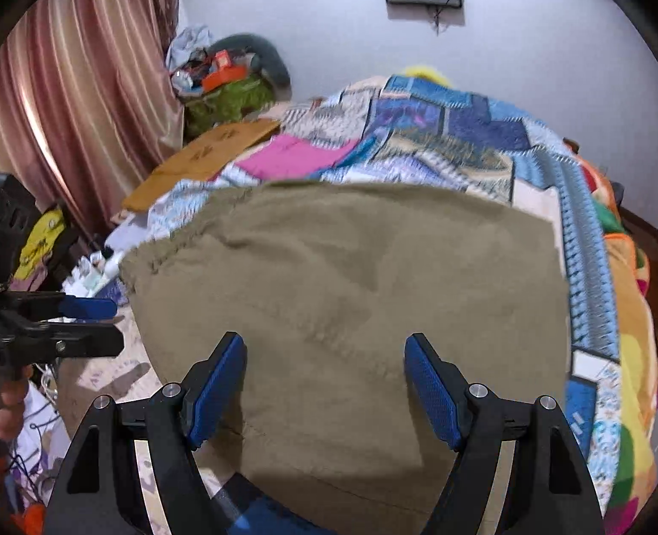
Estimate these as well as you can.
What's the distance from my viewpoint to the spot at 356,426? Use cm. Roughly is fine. 10 centimeters
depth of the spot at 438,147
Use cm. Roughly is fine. 34 centimeters
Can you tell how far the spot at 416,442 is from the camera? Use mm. 91 millimeters
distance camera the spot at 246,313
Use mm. 143 millimeters
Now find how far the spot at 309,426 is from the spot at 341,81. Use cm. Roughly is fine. 173 centimeters
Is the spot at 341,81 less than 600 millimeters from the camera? nope
